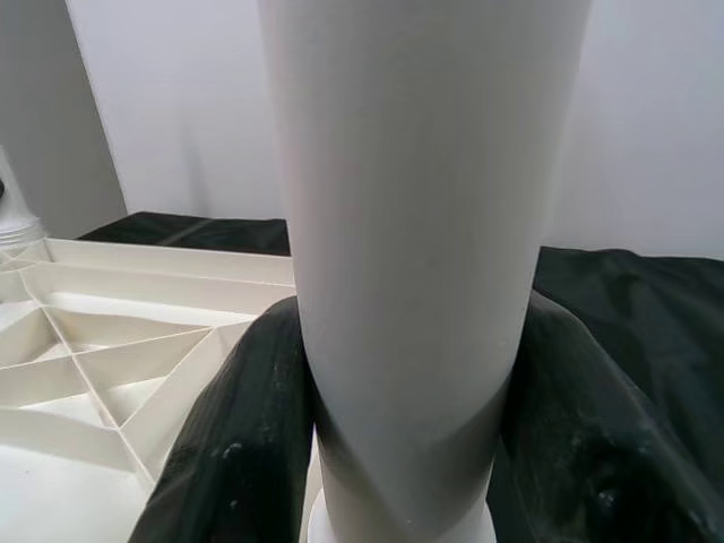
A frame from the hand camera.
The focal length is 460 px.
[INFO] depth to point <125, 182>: 714 mm.
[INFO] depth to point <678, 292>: 442 mm.
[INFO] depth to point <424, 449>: 67 mm.
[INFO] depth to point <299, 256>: 61 mm.
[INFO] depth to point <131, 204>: 725 mm.
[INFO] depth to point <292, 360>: 66 mm.
